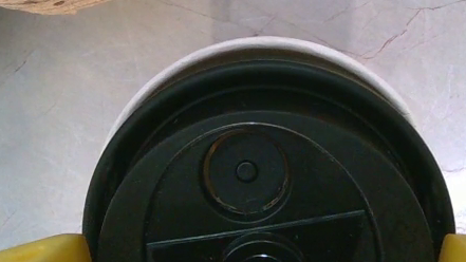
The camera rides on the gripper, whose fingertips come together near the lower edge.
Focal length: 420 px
<question>With depth held fixed, what translation aligns the gripper with the lid? Reply in plain English.</question>
<answer>0.1cm right and 1.4cm up, roughly.</answer>
